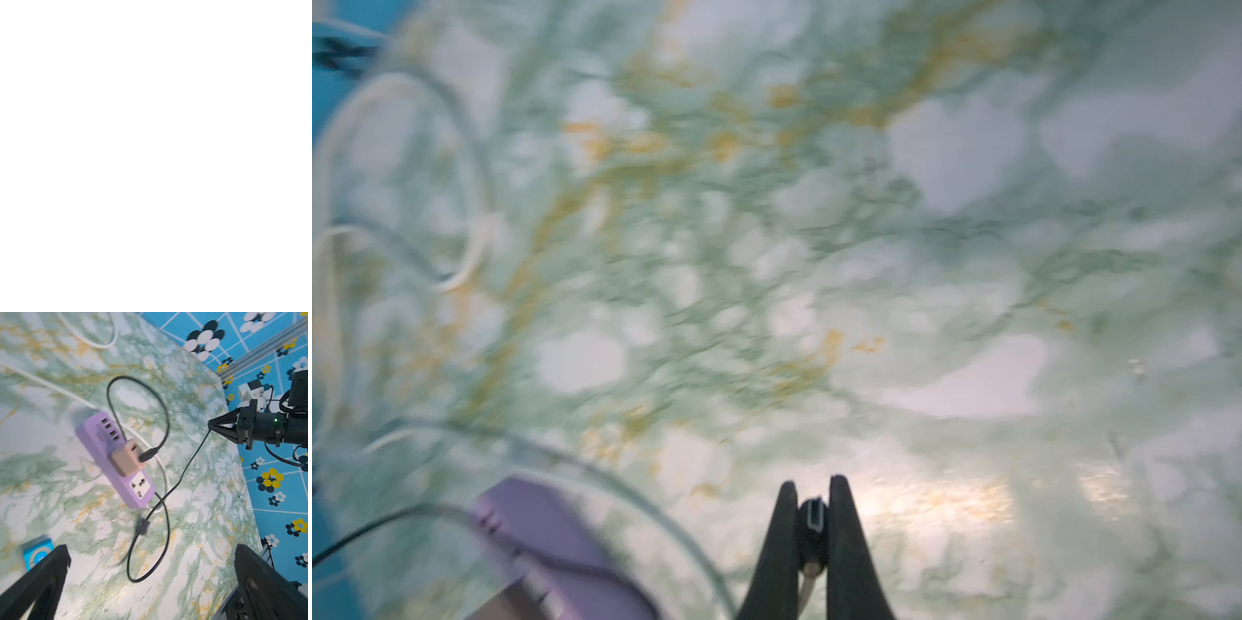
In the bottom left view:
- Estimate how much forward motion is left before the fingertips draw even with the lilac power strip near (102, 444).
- 18.5 cm
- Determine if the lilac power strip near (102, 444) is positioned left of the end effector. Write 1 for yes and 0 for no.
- 1
